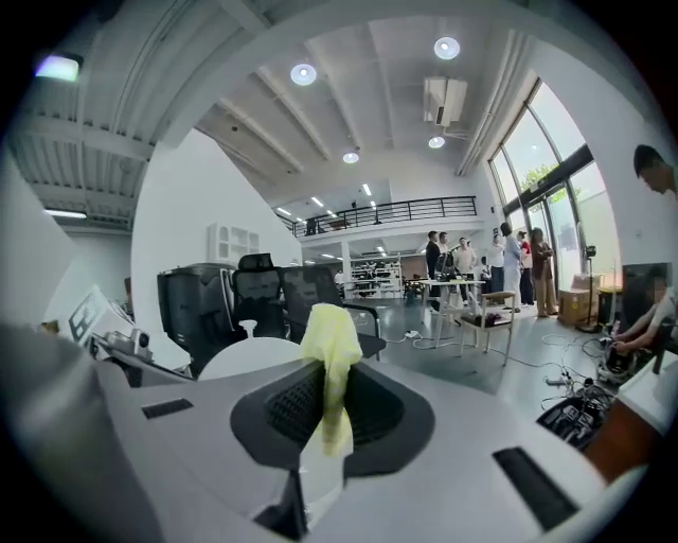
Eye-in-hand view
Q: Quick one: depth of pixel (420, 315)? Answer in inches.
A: Roughly 115.8in from the viewpoint.
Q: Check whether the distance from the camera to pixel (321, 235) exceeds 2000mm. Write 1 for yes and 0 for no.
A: 1
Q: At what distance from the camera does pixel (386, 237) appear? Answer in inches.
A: About 211.8in.
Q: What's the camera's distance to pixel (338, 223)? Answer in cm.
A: 613.2cm from the camera.
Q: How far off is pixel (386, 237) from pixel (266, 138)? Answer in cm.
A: That's roughly 513.4cm.
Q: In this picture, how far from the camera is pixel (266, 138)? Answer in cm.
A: I'd say 380.1cm.
